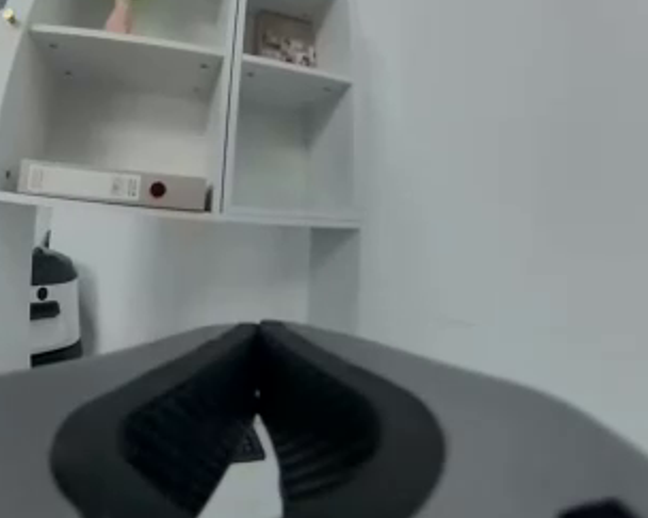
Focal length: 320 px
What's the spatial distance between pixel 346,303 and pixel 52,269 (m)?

1.208 m or so.

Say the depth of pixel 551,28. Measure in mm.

632 mm, roughly.

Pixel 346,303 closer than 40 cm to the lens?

No

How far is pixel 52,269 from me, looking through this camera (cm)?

Roughly 108.1 cm.

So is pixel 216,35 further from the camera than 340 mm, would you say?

Yes

